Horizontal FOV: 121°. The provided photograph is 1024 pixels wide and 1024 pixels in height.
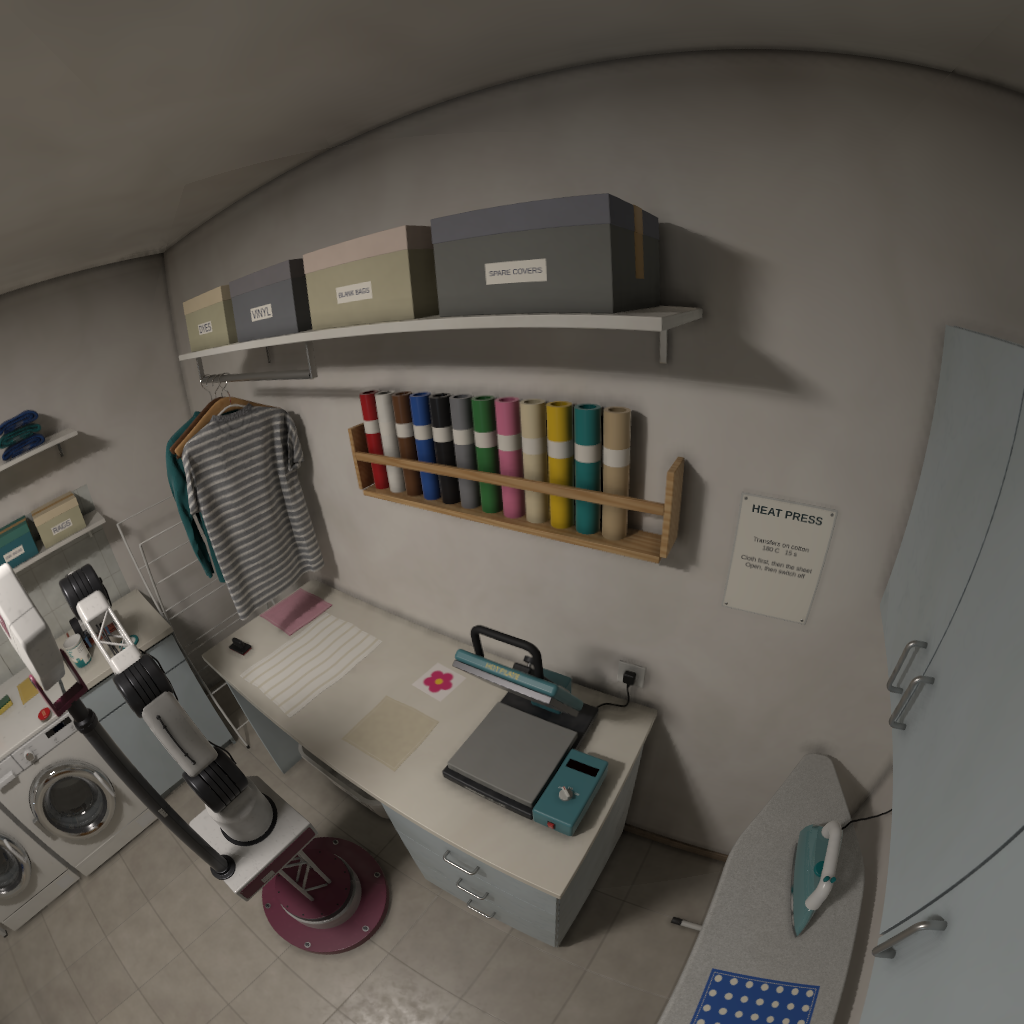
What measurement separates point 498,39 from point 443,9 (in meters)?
0.161

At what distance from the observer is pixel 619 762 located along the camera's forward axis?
1.187 metres

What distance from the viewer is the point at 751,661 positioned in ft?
3.640

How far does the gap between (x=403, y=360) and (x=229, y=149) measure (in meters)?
0.811

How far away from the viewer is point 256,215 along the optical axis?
4.446 feet

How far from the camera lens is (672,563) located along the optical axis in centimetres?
112.3

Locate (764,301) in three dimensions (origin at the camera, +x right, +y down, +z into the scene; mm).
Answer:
(479, -399, 772)

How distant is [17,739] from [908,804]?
2677mm

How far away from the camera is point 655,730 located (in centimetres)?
139.1

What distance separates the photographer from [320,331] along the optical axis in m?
0.929

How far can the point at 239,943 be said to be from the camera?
1.180m

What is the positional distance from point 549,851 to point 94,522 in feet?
7.481

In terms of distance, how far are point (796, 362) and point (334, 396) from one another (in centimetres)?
134.9

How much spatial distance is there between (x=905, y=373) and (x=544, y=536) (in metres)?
0.882

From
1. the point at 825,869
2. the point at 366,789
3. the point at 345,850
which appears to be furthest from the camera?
the point at 345,850

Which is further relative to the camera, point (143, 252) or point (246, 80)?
point (143, 252)

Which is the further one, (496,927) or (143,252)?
(143,252)

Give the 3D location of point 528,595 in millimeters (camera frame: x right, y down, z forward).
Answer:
(49, 248, 1422)

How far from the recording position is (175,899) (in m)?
1.285

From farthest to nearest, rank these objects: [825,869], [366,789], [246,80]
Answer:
[366,789] > [825,869] > [246,80]

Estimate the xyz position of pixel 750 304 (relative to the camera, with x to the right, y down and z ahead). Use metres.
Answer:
(0.456, -0.396, 0.789)

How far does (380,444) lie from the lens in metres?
1.397

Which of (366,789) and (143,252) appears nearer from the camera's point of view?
(366,789)
